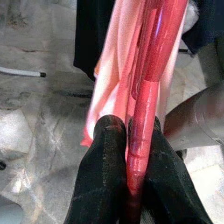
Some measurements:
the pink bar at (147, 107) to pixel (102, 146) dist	0.8 inches
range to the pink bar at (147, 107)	2.4 inches
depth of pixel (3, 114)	34.5 inches
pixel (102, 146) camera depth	2.6 inches
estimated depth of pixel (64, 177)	29.6 inches
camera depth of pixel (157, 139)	2.8 inches
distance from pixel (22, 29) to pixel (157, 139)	53.8 inches
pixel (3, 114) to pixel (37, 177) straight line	13.6 inches
